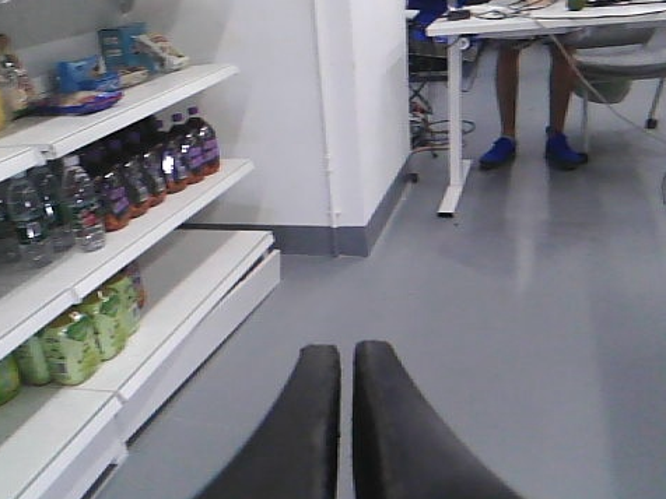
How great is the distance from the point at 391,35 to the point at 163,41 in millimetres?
965

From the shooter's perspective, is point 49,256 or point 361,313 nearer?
point 49,256

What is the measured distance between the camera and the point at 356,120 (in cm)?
229.0

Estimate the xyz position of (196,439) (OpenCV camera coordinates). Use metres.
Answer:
(-0.318, 0.442, 1.640)

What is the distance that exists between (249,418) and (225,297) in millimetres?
428

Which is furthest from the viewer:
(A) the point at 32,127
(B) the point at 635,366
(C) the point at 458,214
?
(C) the point at 458,214

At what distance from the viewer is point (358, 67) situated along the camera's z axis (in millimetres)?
2268

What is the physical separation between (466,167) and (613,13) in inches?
40.44

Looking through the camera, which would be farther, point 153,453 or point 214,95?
point 214,95

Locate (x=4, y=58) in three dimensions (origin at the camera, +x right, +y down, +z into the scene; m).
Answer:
(-0.765, -0.448, 1.620)

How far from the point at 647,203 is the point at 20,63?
2.25 metres

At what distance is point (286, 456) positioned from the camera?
0.08m

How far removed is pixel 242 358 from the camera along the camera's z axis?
193.3 cm

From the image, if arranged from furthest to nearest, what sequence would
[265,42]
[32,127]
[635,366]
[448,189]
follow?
1. [448,189]
2. [265,42]
3. [635,366]
4. [32,127]

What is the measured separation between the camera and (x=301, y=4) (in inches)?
85.51

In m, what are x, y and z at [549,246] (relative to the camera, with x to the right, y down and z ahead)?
(0.748, -0.010, 2.404)

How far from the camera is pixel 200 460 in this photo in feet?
5.16

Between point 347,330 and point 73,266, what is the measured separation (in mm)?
789

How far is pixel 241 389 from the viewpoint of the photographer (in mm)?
1797

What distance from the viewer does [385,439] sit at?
0.284 ft

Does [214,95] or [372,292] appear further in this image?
[214,95]

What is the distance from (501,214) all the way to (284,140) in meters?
0.93

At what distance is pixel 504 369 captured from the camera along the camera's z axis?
176.7 centimetres
